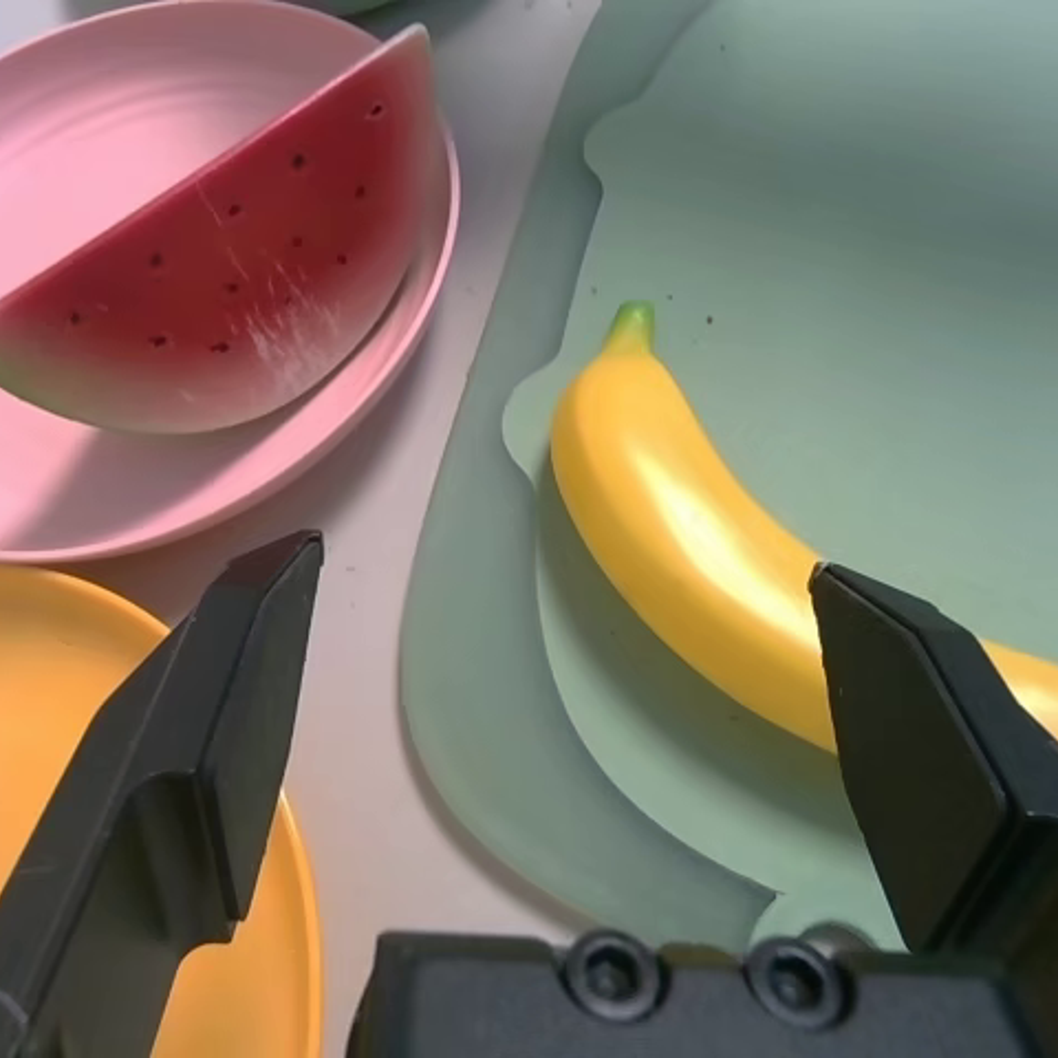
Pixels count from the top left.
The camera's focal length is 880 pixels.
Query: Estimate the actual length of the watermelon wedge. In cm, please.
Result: About 11.8 cm.
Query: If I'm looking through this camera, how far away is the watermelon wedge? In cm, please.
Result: About 20.3 cm.
